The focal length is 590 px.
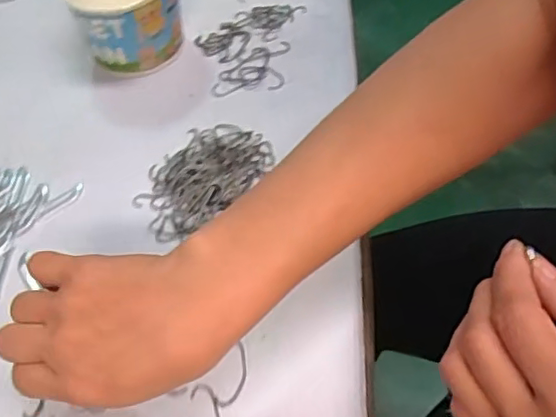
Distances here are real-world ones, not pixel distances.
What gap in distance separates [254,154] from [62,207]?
14.2 cm

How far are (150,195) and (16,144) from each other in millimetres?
121

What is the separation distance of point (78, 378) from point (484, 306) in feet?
0.597

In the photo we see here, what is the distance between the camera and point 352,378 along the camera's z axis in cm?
33.9

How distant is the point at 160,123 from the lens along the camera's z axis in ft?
1.479

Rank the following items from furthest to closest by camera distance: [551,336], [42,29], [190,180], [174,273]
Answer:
[42,29], [190,180], [174,273], [551,336]

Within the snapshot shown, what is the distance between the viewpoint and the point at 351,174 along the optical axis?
27.0 cm

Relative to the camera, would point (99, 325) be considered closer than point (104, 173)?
Yes

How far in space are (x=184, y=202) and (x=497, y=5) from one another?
0.230 metres

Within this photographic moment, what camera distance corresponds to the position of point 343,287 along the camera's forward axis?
361 mm

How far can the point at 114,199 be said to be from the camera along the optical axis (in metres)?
0.419

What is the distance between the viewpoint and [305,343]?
1.151ft

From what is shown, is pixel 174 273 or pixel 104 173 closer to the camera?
pixel 174 273

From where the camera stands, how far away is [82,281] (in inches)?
11.11

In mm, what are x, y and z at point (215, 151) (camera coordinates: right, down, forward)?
(-46, -41, 427)

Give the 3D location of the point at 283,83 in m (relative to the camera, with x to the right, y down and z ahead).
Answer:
(0.004, -0.099, 0.472)

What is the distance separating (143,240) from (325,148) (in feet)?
0.583

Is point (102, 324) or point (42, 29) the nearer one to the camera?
point (102, 324)

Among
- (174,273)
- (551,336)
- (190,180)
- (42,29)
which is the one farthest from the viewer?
(42,29)

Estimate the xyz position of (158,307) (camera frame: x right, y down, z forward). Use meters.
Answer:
(-0.054, 0.045, 0.265)

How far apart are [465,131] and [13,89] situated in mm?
381

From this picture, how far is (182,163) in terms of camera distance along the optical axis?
1.396ft

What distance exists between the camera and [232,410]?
334mm
